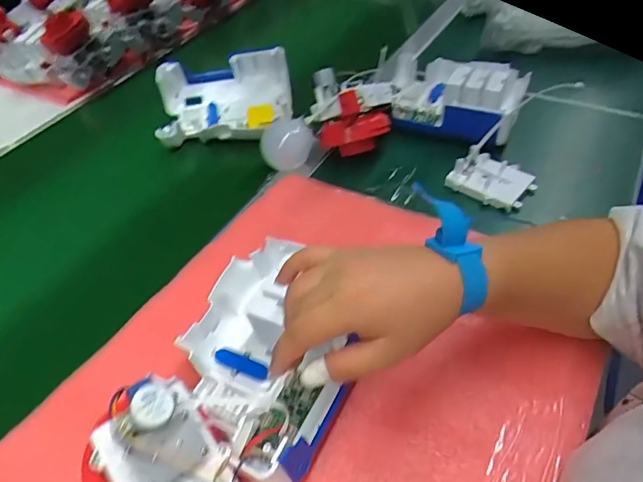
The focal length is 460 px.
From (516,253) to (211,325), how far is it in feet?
0.83

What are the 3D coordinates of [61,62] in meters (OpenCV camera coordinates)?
(-0.445, -0.305, 0.796)

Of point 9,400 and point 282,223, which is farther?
point 9,400

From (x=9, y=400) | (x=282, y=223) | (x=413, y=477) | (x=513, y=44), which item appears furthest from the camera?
(x=9, y=400)

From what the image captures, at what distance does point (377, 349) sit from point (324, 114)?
0.36 m

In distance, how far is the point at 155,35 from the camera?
3.045 ft

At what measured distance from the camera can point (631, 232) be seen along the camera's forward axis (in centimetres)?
32.5

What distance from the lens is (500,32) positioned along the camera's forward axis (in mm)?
617

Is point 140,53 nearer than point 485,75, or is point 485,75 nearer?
point 485,75

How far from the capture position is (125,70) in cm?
86.0

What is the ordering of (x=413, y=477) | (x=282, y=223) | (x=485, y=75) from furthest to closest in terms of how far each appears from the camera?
(x=485, y=75)
(x=282, y=223)
(x=413, y=477)

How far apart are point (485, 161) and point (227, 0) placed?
2.741ft

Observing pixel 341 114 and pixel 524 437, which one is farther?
pixel 341 114

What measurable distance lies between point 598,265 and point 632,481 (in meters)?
0.14

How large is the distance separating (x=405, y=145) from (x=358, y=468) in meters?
0.37

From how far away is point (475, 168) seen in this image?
527 mm

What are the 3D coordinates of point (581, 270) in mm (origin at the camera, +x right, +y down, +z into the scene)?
(177, 20, 317)

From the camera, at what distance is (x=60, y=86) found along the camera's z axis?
2.564ft

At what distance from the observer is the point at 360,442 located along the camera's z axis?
34.5 cm

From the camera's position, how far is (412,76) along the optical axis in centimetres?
72.0

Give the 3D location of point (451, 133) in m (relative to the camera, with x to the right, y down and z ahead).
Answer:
(0.159, -0.132, 0.570)

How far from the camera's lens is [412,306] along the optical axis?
10.45 inches

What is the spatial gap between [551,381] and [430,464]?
114 millimetres
